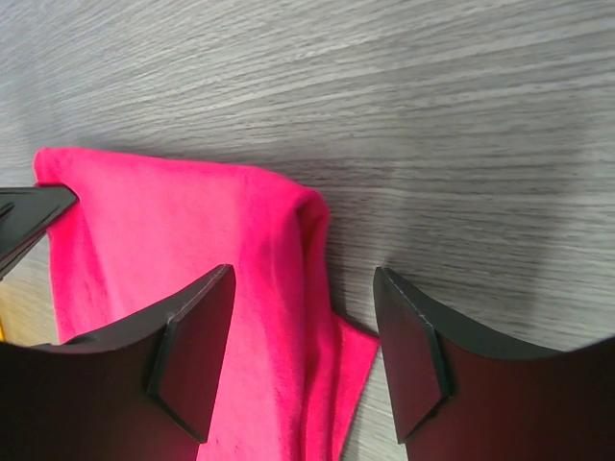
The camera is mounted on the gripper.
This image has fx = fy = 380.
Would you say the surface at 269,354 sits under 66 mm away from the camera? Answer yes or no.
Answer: no
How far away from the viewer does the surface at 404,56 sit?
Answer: Looks like 5.1 in.
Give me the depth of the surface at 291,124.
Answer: The surface at 291,124 sits about 6.4 in away.
